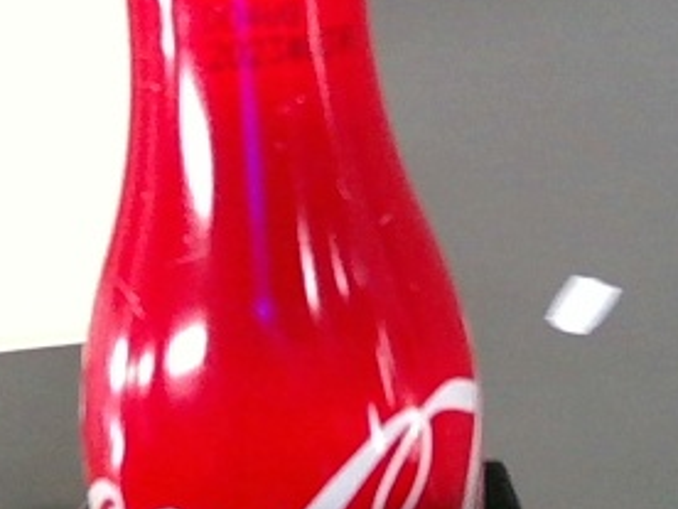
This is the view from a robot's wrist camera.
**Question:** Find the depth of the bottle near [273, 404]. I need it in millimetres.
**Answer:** 96 mm.

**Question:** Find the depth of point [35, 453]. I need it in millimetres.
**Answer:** 529 mm.

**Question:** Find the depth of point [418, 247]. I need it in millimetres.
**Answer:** 105 mm.

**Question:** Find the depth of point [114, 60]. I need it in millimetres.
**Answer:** 458 mm.

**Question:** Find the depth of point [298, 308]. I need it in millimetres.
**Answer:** 96 mm.

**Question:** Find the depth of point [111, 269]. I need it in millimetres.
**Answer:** 104 mm.

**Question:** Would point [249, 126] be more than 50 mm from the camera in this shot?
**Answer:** Yes.

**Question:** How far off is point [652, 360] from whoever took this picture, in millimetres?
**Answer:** 458 mm.

